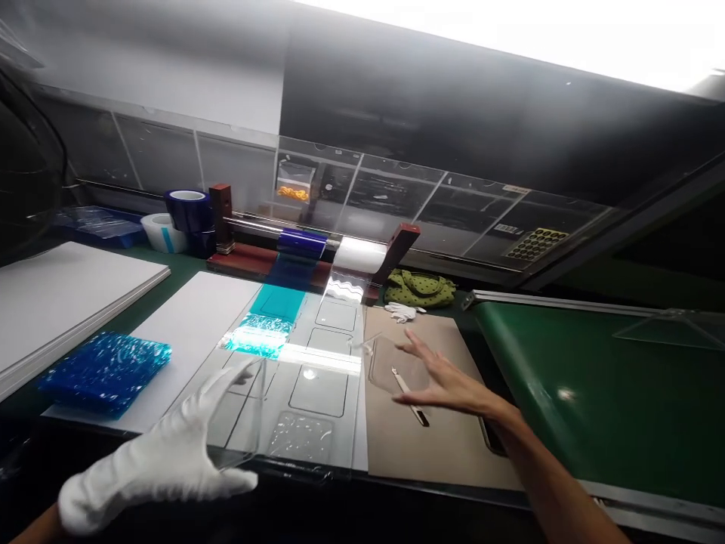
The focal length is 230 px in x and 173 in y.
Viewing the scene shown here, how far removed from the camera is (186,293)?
1.326 meters

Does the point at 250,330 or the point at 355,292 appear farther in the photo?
the point at 355,292

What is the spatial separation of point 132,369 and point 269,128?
750 mm

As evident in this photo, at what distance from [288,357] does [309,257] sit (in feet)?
1.178

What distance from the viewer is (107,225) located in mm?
639

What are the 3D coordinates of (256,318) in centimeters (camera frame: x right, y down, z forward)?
(-28.3, 16.6, 58.9)

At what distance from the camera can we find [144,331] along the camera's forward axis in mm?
1254

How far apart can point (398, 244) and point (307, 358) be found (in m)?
0.451

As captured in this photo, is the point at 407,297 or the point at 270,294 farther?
the point at 407,297

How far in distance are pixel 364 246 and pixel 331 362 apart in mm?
413

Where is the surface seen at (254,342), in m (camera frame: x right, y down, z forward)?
(-0.264, 0.229, 0.538)

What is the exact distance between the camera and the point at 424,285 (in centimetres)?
88.7

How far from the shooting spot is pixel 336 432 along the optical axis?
1.463 ft

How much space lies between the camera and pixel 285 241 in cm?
64.0

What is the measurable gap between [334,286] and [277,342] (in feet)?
0.834

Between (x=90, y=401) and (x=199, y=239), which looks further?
(x=199, y=239)

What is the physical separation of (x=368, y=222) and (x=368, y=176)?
0.241 m

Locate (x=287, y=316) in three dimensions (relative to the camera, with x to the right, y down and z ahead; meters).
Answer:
(-0.211, 0.164, 0.629)

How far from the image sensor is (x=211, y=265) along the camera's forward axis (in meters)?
0.665

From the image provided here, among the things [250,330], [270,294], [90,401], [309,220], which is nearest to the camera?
[90,401]

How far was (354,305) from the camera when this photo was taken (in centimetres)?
75.2

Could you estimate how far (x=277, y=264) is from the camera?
0.685 meters

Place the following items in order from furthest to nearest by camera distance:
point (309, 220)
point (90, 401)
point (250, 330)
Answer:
point (309, 220)
point (250, 330)
point (90, 401)
